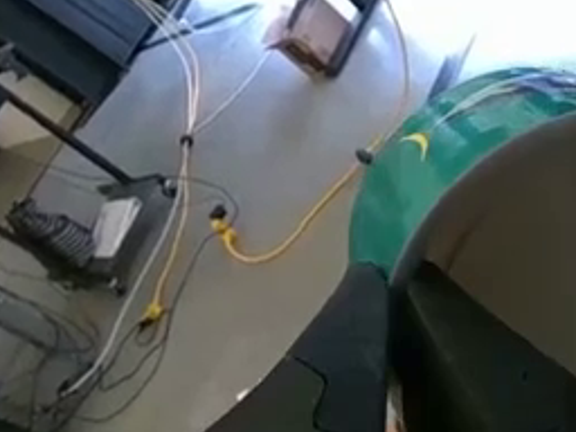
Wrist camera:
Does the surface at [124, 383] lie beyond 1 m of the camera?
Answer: yes
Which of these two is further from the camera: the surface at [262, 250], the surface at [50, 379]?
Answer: the surface at [50, 379]
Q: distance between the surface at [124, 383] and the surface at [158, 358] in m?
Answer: 0.18 m
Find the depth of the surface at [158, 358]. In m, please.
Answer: 2.71 m
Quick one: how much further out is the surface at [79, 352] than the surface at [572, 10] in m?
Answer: 0.92 m
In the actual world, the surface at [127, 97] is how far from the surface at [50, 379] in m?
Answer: 2.17 m
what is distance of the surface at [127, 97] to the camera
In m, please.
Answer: 4.70 m
